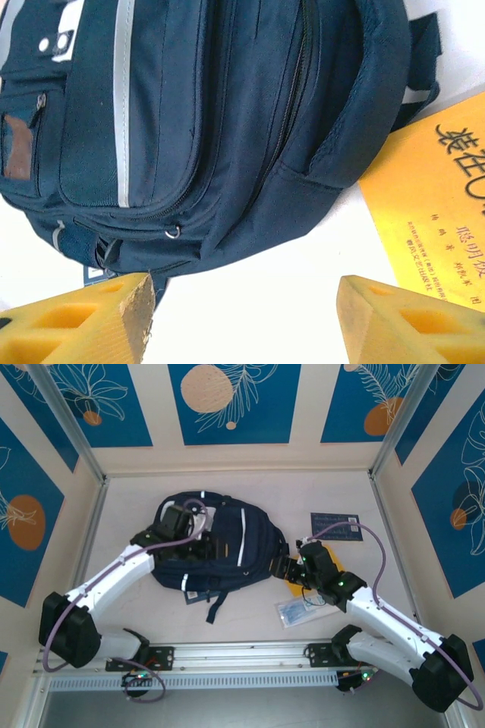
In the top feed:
Prompt: I'm teleoperating. How do I nudge the gripper in its own frame to get to the student bag at [190, 114]? [inches] Answer in JSON. Use signs: + is right and up and forward.
Response: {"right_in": -1.3, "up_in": 1.1, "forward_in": 4.2}

Prompt: What side-to-side motion aligns the claw with the yellow book at [432, 205]? [inches] Answer in JSON. Use signs: + is right.
Response: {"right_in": 4.0}

